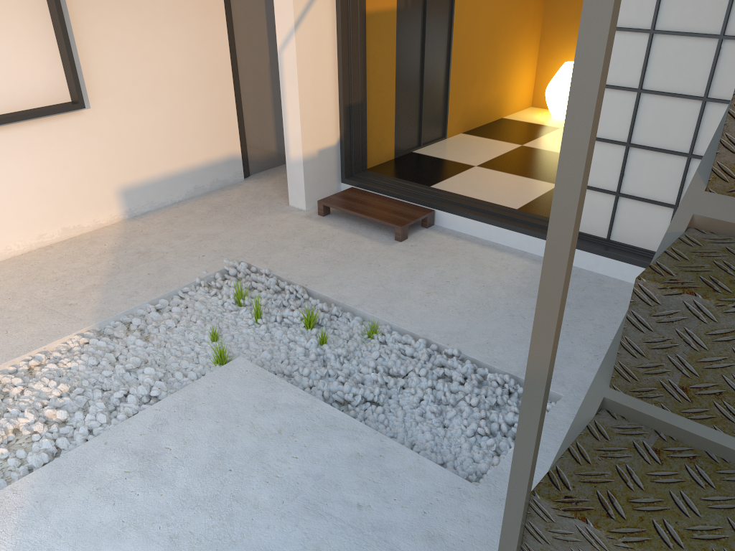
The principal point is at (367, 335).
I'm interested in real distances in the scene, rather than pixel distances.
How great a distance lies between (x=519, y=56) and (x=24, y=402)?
5076 mm

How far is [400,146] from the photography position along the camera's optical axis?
4912mm

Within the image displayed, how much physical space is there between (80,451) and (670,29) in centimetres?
306

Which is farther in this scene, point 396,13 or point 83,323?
point 396,13

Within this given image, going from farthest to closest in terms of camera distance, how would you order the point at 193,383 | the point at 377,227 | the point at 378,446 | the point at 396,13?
the point at 396,13 → the point at 377,227 → the point at 193,383 → the point at 378,446

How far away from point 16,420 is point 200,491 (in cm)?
93

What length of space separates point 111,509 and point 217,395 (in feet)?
2.04

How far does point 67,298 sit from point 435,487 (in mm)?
2266

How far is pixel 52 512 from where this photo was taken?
6.55 feet

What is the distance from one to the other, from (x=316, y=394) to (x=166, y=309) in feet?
3.68

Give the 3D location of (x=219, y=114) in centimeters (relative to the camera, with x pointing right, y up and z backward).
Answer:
(-105, 157, -449)

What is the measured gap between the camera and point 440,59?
492cm

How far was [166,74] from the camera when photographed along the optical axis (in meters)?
4.08

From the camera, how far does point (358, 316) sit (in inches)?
126

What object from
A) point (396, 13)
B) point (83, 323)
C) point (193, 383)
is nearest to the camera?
point (193, 383)

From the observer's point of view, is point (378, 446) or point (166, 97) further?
point (166, 97)

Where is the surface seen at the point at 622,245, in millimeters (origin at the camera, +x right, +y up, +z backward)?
(1383, 490, -3436)

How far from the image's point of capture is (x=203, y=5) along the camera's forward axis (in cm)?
411

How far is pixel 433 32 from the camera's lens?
15.5 ft

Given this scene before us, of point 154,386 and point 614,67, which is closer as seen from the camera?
point 154,386

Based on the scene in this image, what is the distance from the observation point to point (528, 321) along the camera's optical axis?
10.1 ft

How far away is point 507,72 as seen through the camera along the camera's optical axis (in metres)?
5.71

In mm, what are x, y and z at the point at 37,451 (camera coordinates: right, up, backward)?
(-1234, -435, -2372)
